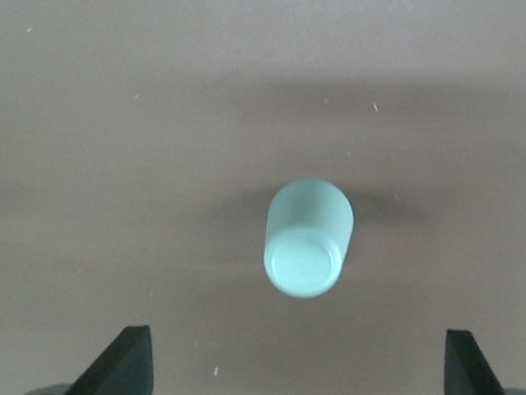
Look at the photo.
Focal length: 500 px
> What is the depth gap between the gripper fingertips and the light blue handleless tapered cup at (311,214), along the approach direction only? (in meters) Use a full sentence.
The approach depth from the fingertips to the light blue handleless tapered cup at (311,214) is about 0.208 meters.
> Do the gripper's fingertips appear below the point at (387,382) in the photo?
No.
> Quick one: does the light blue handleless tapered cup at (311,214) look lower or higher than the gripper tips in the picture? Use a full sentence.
In the picture, the light blue handleless tapered cup at (311,214) appears higher than the gripper tips.
